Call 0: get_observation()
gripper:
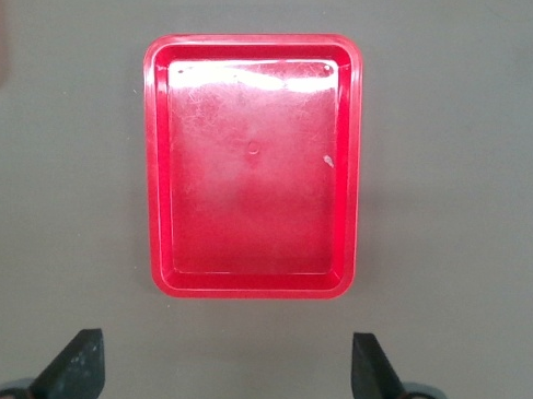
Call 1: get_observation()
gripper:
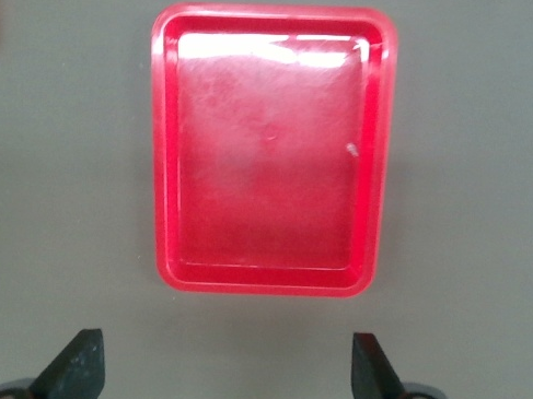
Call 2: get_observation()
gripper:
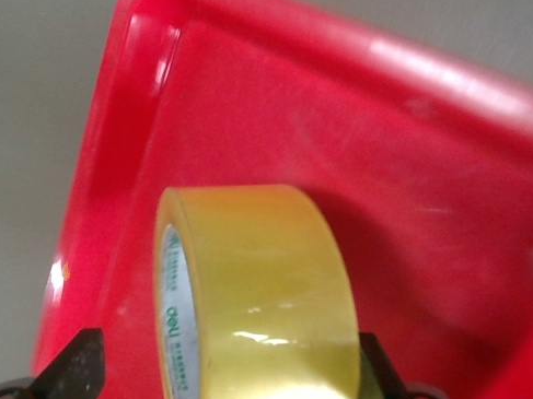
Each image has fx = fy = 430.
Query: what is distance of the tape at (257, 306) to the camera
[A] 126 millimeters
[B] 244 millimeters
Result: A
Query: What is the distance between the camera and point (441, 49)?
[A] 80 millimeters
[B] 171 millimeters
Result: B
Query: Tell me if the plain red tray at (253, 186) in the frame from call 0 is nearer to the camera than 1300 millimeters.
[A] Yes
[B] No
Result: A
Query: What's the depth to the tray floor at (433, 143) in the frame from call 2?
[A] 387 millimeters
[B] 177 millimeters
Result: B
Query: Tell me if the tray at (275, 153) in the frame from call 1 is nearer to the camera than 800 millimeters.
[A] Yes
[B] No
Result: A
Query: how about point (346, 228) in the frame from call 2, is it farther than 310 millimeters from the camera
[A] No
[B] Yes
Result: A
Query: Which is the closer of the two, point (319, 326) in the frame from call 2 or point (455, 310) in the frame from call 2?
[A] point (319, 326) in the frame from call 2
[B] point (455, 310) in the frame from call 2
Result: A
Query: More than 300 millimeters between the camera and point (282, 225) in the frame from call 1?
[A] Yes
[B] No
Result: A
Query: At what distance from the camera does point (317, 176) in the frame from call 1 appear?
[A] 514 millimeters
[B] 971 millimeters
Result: A
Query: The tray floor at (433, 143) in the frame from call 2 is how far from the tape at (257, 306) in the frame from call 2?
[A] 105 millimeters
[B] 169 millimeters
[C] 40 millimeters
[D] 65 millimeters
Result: A
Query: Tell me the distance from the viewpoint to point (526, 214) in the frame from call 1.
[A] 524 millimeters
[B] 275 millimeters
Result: A
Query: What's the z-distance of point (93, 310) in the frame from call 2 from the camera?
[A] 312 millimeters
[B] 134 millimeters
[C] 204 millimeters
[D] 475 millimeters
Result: A
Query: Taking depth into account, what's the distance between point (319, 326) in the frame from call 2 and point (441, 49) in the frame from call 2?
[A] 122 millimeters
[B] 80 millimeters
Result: A
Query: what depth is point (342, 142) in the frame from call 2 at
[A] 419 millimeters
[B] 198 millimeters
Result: B
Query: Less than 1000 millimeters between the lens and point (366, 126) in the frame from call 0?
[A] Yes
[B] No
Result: A
